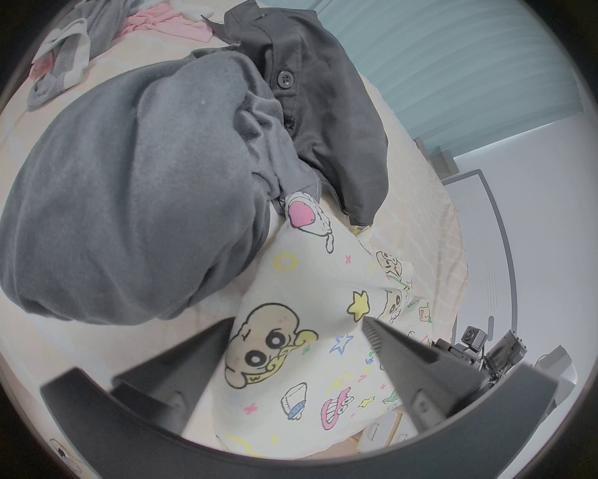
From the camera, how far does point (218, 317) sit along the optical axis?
0.10 metres

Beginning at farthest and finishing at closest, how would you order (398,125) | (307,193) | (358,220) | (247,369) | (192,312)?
(398,125) → (358,220) → (307,193) → (192,312) → (247,369)

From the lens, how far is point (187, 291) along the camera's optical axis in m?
0.06

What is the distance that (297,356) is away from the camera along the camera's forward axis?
82 mm

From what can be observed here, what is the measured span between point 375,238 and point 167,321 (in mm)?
261

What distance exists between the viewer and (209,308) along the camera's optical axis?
0.10m

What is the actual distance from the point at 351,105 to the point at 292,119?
0.05m

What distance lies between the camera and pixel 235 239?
7.1 cm

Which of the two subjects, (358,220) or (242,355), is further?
(358,220)

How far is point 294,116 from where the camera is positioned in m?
0.11

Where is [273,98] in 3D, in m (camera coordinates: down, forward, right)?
(-0.094, 0.085, -0.016)

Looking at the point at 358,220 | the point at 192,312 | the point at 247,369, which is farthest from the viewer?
the point at 358,220

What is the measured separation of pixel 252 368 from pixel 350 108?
18.2 centimetres

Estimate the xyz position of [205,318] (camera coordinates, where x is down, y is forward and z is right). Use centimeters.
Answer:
(5.2, 9.2, -6.2)

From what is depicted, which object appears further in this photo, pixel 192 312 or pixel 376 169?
pixel 376 169

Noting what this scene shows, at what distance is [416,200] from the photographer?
1.515ft

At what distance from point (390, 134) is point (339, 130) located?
0.57 metres

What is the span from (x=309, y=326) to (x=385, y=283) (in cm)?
9.3

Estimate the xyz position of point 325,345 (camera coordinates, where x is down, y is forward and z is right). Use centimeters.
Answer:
(7.3, 9.9, 1.9)

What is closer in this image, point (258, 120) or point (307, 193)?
point (258, 120)

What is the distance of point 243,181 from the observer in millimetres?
63

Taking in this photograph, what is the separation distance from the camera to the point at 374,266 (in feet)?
0.44

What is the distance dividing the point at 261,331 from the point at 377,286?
0.320ft
